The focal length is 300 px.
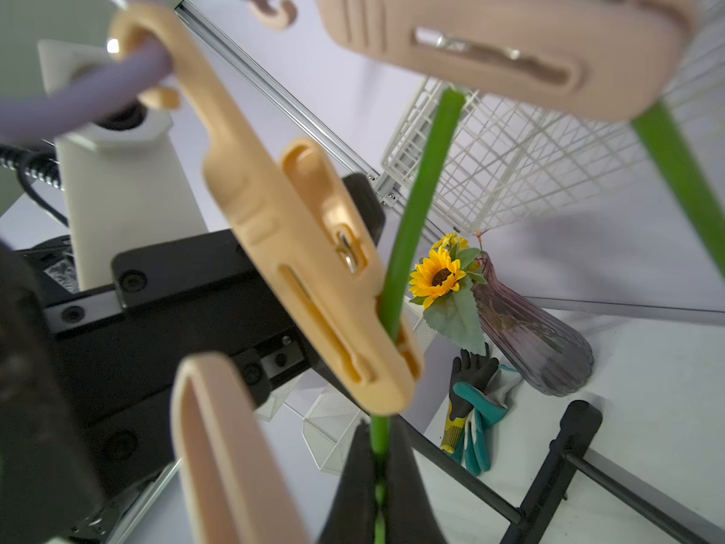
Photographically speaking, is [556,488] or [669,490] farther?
[556,488]

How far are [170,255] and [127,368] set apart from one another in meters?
0.038

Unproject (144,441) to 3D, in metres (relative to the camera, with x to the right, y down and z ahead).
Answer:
(-0.064, 0.047, 0.095)

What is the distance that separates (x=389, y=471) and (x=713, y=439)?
0.396 metres

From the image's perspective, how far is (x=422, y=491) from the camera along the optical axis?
0.224 ft

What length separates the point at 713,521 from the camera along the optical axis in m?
0.247

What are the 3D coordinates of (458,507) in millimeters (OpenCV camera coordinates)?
(152, 344, 478)

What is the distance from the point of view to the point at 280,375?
0.441 ft

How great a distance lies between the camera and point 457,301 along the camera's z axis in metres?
0.353

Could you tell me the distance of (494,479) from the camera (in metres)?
0.452

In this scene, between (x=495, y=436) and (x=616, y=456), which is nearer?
(x=616, y=456)

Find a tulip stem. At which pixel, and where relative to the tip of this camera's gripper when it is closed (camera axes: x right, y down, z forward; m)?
(407,245), offset (0.004, -0.054, -0.034)

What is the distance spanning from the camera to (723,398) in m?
0.284

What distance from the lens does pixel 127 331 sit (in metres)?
0.107

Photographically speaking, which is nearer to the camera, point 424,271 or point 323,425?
point 424,271

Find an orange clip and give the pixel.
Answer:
[305,282]

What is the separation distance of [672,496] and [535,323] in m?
0.199

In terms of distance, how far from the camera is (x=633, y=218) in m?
0.328

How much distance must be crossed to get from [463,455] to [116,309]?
1.873 feet
